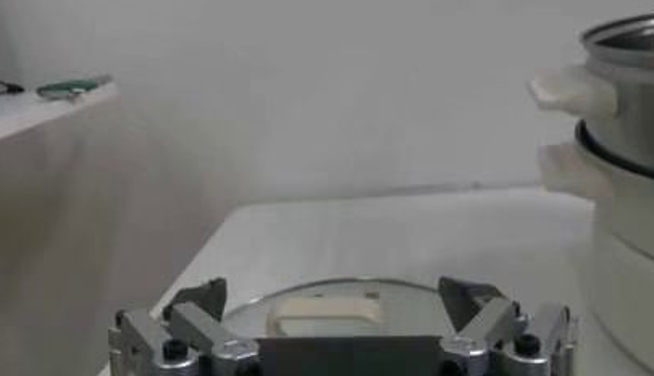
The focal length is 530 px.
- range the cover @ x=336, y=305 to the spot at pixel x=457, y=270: 19.3cm
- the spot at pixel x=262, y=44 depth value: 71.9cm
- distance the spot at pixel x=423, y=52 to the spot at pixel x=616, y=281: 39.7cm
